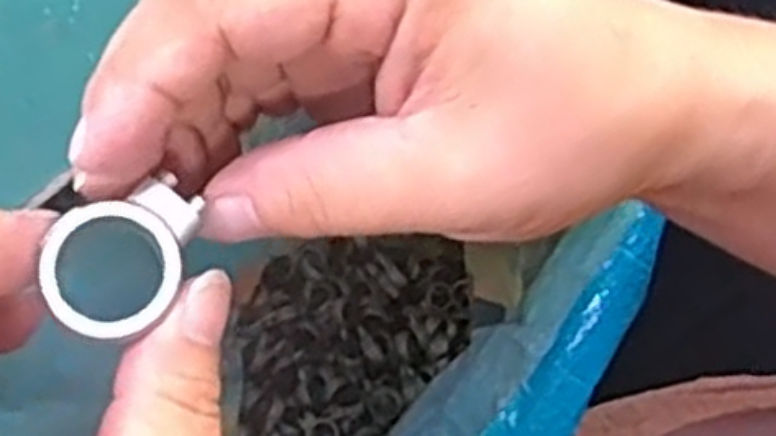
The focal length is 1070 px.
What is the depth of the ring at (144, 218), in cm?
20.1
